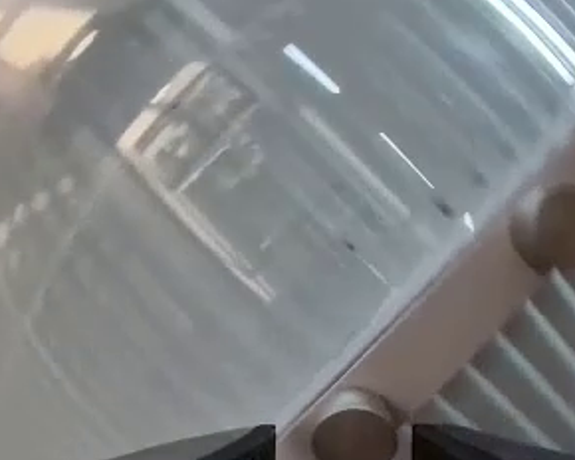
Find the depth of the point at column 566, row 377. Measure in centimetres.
approximately 9.9 cm
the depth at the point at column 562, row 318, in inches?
approximately 4.1 in
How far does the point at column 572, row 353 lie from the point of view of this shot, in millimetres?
approximately 100 mm
